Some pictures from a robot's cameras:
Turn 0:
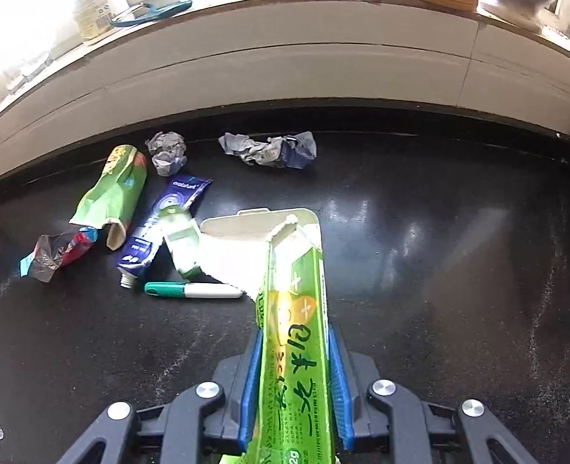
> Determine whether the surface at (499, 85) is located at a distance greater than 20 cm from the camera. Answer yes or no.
yes
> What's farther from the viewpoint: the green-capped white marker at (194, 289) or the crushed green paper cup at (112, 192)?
the crushed green paper cup
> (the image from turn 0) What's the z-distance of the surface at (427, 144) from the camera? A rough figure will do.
32 cm
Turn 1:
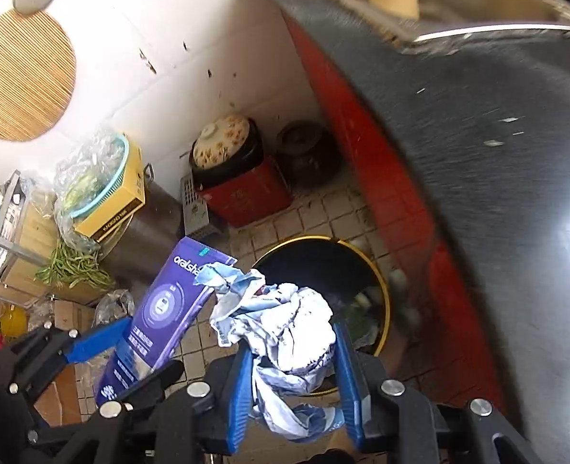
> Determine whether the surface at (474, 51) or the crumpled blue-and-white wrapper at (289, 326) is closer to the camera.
the crumpled blue-and-white wrapper at (289, 326)
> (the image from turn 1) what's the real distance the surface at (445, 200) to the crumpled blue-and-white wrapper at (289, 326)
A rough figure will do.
11 cm
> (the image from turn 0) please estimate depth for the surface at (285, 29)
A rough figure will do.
25 cm
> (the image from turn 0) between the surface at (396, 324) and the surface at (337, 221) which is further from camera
the surface at (337, 221)
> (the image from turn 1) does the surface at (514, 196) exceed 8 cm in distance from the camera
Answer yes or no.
yes
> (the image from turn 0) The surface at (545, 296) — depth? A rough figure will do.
21 cm
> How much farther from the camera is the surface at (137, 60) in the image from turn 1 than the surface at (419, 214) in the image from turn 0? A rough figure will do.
44 cm
